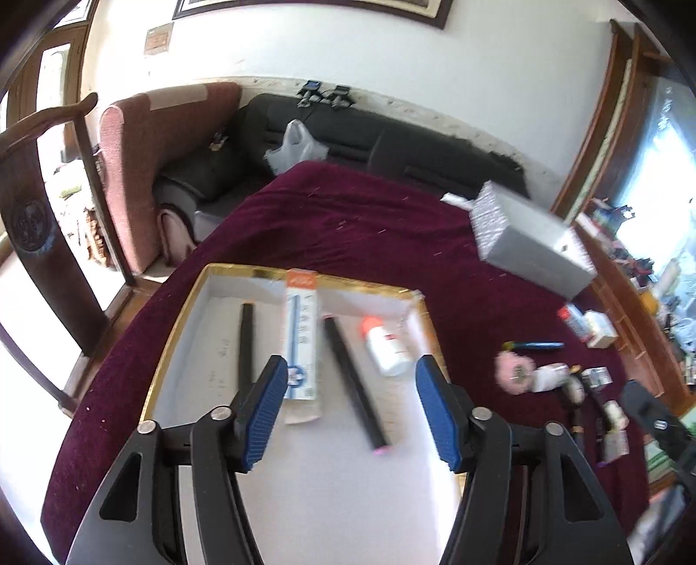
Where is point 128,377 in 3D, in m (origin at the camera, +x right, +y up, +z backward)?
(-0.195, -0.074, -0.168)

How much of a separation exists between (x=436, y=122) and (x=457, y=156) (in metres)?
0.286

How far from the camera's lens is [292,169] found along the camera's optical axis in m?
0.567

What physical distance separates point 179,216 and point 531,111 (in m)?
2.124

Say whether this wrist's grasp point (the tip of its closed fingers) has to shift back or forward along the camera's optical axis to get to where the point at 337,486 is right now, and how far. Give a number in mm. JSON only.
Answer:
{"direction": "forward", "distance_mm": 33}

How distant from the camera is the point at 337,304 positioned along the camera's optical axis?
0.286 metres

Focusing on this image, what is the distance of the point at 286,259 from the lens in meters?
0.333

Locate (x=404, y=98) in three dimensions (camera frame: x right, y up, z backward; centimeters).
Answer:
(33.4, 117.2, -125.8)

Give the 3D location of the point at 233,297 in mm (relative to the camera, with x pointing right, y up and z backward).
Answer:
(-123, -4, -266)

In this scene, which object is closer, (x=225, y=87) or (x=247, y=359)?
(x=247, y=359)

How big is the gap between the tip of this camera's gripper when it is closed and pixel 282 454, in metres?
0.109

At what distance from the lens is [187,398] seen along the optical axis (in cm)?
17.9

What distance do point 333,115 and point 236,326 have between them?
1.391 metres

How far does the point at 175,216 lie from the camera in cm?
102.0

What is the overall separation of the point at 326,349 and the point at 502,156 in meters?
1.732

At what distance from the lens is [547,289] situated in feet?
1.572

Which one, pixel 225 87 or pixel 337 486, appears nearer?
pixel 337 486

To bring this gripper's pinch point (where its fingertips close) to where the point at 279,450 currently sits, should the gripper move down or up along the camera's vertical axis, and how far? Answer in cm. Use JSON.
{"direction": "down", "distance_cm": 8.5}

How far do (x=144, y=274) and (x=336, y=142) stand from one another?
1.257 metres

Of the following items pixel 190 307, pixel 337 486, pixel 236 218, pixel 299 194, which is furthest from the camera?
pixel 299 194

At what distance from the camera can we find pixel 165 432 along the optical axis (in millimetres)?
62

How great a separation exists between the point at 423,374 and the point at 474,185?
157.1 centimetres

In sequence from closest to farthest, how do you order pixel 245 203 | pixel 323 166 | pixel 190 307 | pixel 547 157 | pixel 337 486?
pixel 337 486, pixel 190 307, pixel 245 203, pixel 323 166, pixel 547 157

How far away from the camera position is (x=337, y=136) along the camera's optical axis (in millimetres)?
1242

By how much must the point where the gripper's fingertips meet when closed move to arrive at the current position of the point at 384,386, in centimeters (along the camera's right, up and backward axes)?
(3.4, -5.3, -10.9)

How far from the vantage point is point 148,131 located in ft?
2.364

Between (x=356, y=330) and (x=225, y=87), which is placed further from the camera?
(x=225, y=87)
